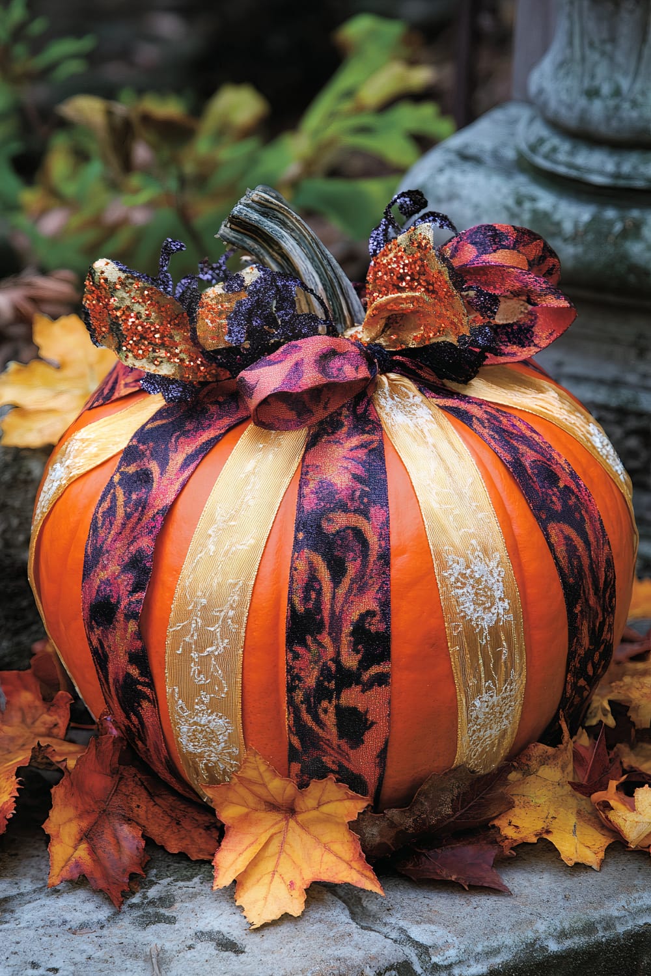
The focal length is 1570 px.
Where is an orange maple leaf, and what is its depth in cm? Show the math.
Pixel: (119, 819)
Endpoints: (49, 817), (217, 827)
Size in pixels = sqrt((217 - 49)^2 + (827 - 817)^2) = 168 px
True size ≈ 8.2 cm
Distance from the camera = focal length * true size / size in pixels = 1570 * 8.2 / 168 = 76.6 cm
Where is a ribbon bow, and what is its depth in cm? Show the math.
Pixel: (306, 347)
Endpoints: (96, 343), (560, 292)
Size in pixels = sqrt((560 - 96)^2 + (343 - 292)^2) = 467 px
True size ≈ 22.3 cm
Distance from the camera = focal length * true size / size in pixels = 1570 * 22.3 / 467 = 75.0 cm
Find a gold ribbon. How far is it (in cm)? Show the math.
Pixel: (463, 572)
Endpoints: (405, 379), (508, 751)
Size in pixels = sqrt((508 - 405)^2 + (751 - 379)^2) = 386 px
True size ≈ 17.8 cm
Distance from the camera = focal length * true size / size in pixels = 1570 * 17.8 / 386 = 72.4 cm
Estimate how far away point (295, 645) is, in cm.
71.0
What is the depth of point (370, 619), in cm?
70.9
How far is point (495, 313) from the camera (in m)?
0.777
